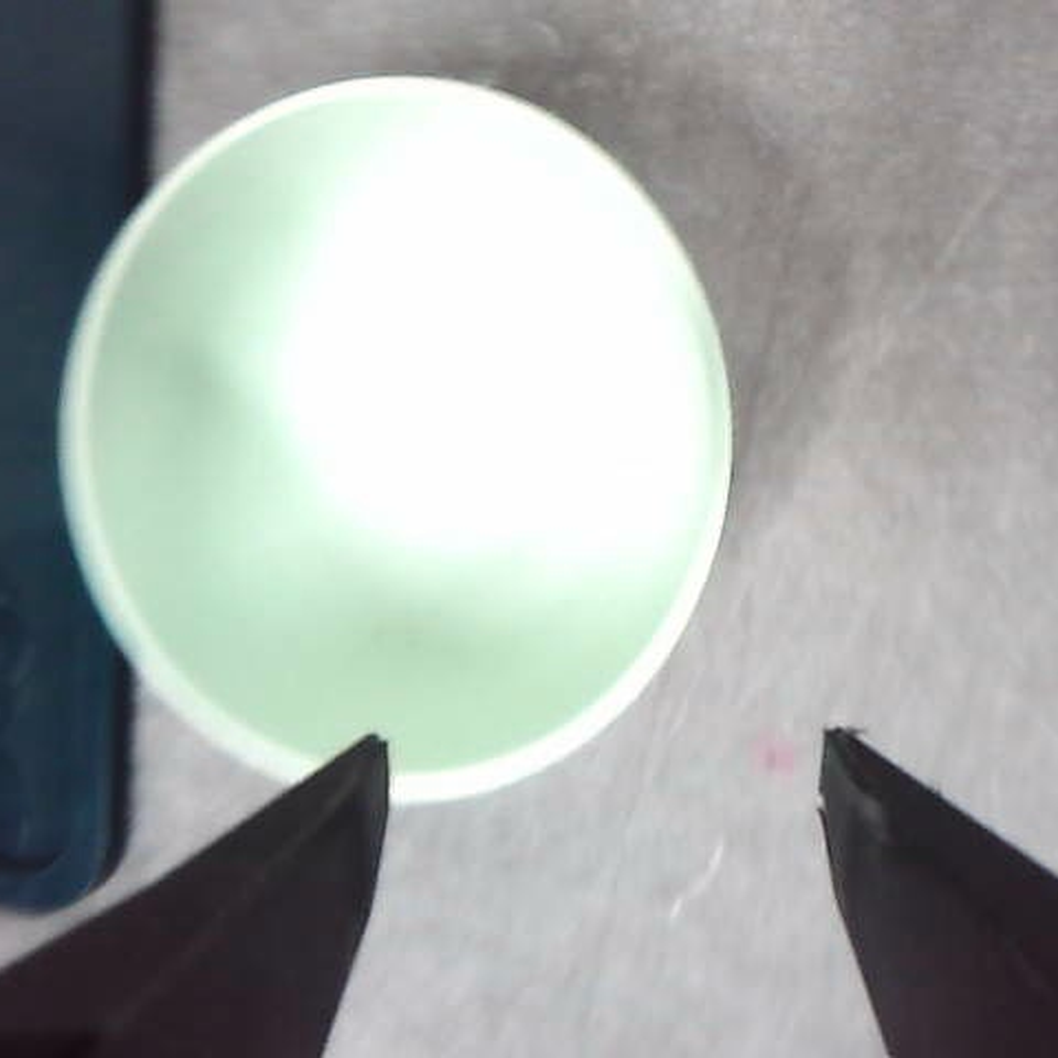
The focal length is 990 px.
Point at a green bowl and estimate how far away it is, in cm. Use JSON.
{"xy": [400, 430], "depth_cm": 25.2}
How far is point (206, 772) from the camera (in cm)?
26.9
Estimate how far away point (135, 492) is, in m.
0.223
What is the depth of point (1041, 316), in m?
0.216
